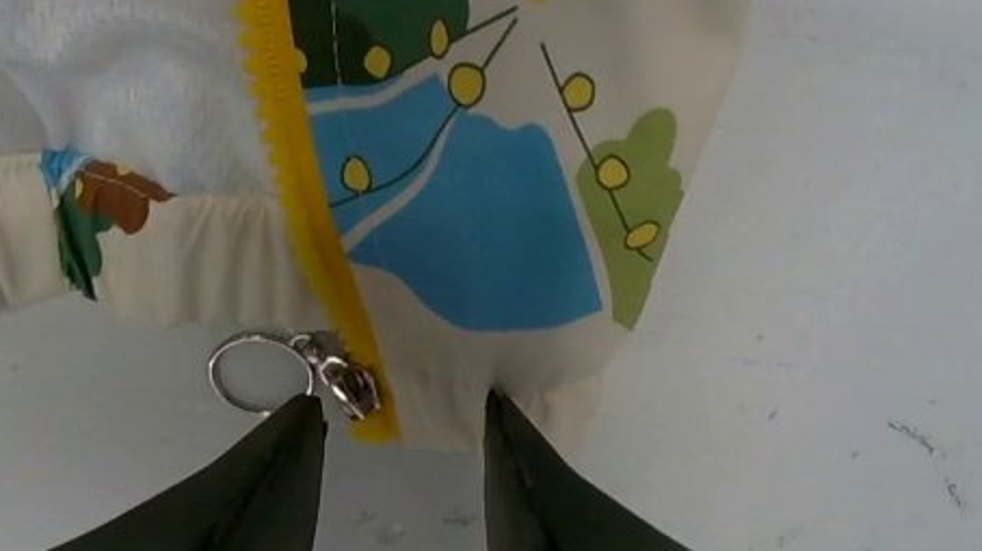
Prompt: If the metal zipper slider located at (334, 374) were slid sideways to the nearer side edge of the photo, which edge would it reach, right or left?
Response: left

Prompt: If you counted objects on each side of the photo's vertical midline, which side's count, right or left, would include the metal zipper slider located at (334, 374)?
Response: left

